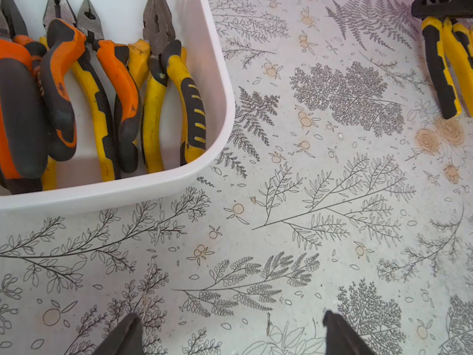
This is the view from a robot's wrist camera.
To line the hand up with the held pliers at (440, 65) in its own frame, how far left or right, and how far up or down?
22.2 cm to the right and 4.8 cm up.
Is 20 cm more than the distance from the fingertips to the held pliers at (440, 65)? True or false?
False.
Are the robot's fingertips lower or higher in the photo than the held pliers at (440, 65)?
Lower.
